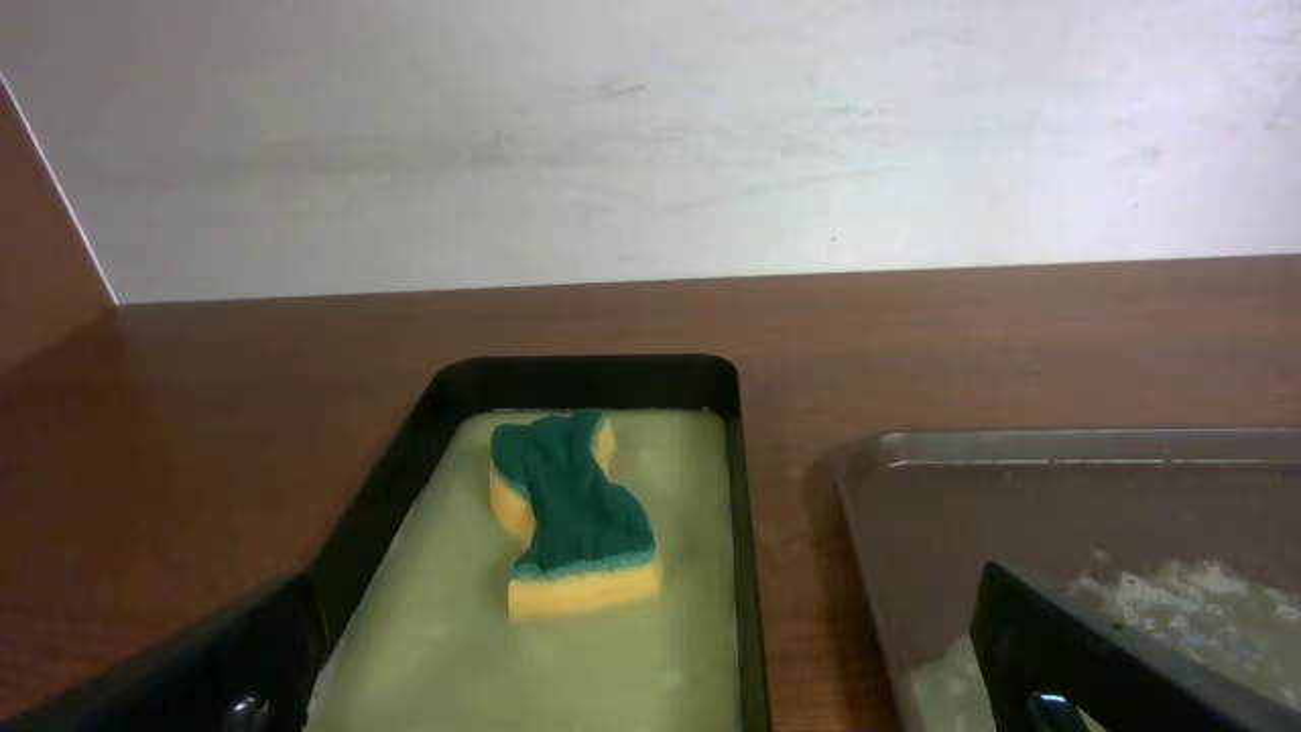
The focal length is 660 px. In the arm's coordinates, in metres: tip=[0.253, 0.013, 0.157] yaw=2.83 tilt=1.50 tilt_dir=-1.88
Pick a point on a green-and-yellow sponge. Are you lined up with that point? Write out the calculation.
Green-and-yellow sponge: pixel (590, 568)
Going straight down, the gripper lands: below the image
Offset right in the image ~ -0.032 m
Offset up in the image ~ 0.137 m
Image right, in the arm's axes = (cos(yaw), sin(yaw)) = (cos(2.83), sin(2.83)) = (-0.952, 0.307)
Image up, in the arm's axes = (-sin(yaw), cos(yaw)) = (-0.307, -0.952)
Move = offset right * image right + offset up * image up = -0.032 * (-0.952, 0.307) + 0.137 * (-0.307, -0.952) = (-0.012, -0.140) m
New position = tip + move = (0.253, 0.013) + (-0.012, -0.140) = (0.241, -0.127) m
Length of the move = sqrt((-0.012)**2 + (-0.140)**2) = 0.141 m
Lined up (within 0.02 m)? 0.141 >= 0.02, so no
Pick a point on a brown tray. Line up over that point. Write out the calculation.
Brown tray: pixel (1045, 501)
Going straight down, the gripper lands: below the image
Offset right in the image ~ 0.197 m
Offset up in the image ~ 0.196 m
Image right, in the arm's axes = (cos(yaw), sin(yaw)) = (cos(2.83), sin(2.83)) = (-0.952, 0.307)
Image up, in the arm's axes = (-sin(yaw), cos(yaw)) = (-0.307, -0.952)
Move = offset right * image right + offset up * image up = 0.197 * (-0.952, 0.307) + 0.196 * (-0.307, -0.952) = (-0.248, -0.126) m
New position = tip + move = (0.253, 0.013) + (-0.248, -0.126) = (0.005, -0.113) m
Length of the move = sqrt((-0.248)**2 + (-0.126)**2) = 0.278 m
Lined up before moving (within 0.02 m)? 0.278 >= 0.02, so no
